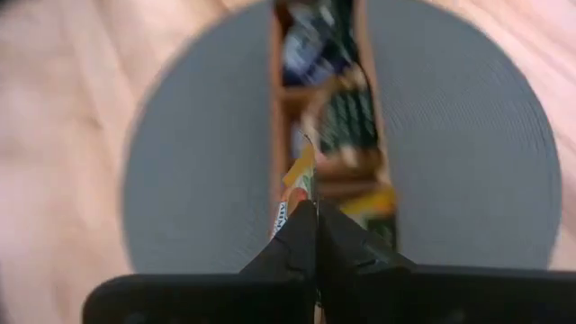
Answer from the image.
Judging by depth only, is the spot at pixel 214,175 nearer to the viewer than the spot at pixel 356,96?
Answer:
No.
Has the spot at pixel 272,73 got more than 40 centimetres of space between it and the camera?
Answer:
No.
Estimate how far from the lens the spot at pixel 445,221 is. Roughly is fine. Write numbers in words.
Answer:
Twenty-two centimetres.
Tell me which of the spot at pixel 303,222 and the spot at pixel 391,80 sits nearer to the lens.
Answer:
The spot at pixel 303,222.
Along the viewing direction, how far away is the spot at pixel 74,224? Roughly is fine. Write numbers in words.
Answer:
Twenty-nine centimetres.
